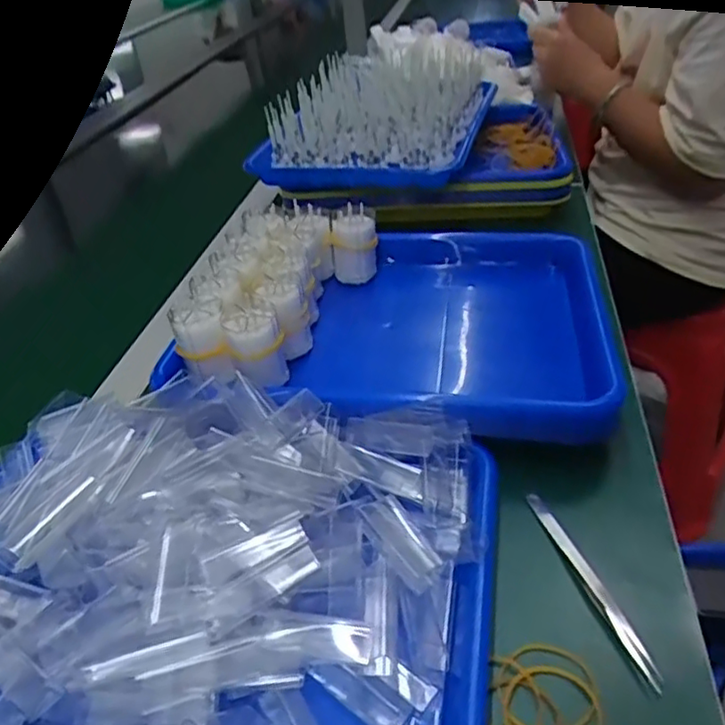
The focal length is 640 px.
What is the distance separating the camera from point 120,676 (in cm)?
30.7

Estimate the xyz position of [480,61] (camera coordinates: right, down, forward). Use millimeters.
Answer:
(188, -481, 1020)

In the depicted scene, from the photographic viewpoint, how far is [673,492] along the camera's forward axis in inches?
54.33

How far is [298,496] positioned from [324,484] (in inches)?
0.67

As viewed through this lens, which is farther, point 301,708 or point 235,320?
point 235,320

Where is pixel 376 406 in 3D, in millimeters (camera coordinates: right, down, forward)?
(9, 30, 433)

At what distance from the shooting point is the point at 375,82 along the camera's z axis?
85.8 cm

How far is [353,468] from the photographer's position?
0.403 metres

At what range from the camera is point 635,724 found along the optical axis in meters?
0.393

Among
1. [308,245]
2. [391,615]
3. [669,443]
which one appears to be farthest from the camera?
[669,443]

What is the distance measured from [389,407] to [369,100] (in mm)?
547

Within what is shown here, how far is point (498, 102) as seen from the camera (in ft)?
3.341

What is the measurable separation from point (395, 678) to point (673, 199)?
0.946 metres

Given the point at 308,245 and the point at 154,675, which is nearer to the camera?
the point at 154,675

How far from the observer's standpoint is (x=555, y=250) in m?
0.607

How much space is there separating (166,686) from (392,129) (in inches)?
26.90

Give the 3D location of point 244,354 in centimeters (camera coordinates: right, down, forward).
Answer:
(-8.4, -0.6, 45.5)

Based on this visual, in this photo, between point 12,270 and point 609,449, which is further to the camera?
point 12,270

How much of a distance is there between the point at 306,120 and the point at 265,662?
0.655 m

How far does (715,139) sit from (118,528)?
0.960 meters

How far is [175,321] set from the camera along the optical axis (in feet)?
1.521

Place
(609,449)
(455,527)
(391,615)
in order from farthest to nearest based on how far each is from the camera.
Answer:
(609,449) > (455,527) > (391,615)

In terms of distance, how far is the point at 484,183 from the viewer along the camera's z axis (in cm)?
77.7
